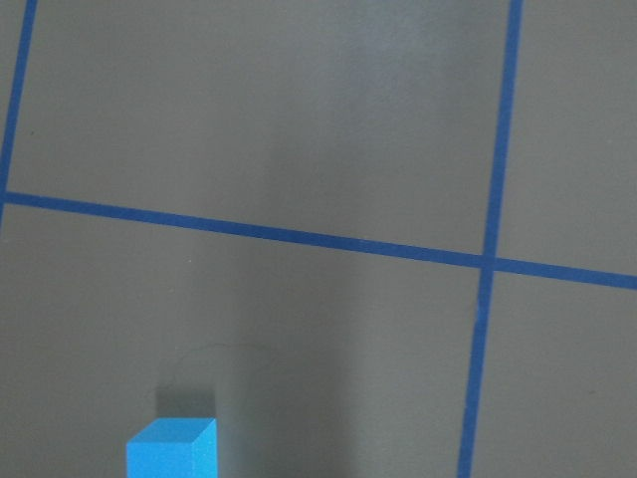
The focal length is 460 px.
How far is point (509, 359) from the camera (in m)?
0.290
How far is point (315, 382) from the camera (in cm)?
29.7
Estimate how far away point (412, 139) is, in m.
0.295
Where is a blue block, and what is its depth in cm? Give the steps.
Position in the image: (173, 447)
Edges: (126, 448), (216, 448)
Apparent size = 216 - 126 = 90 px
True size ≈ 5.4 cm
Depth = focal length * true size / apparent size = 460 * 5.4 / 90 = 27.6 cm
